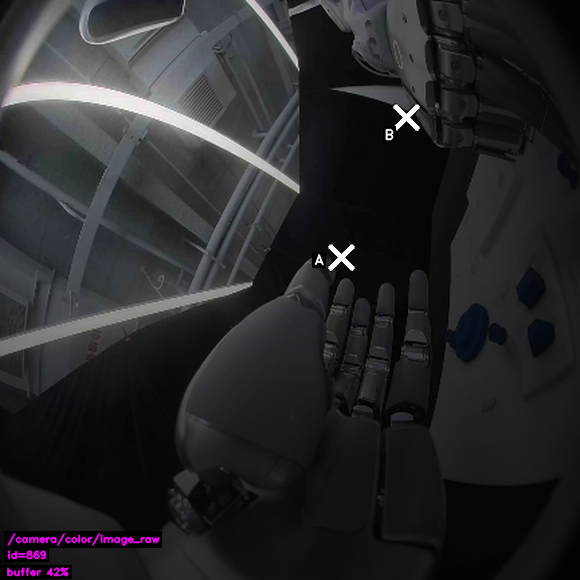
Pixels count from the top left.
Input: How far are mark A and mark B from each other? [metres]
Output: Approx. 0.87 m.
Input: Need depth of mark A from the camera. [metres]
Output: Approx. 1.32 m.
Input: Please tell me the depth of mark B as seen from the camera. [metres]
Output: Approx. 0.77 m.
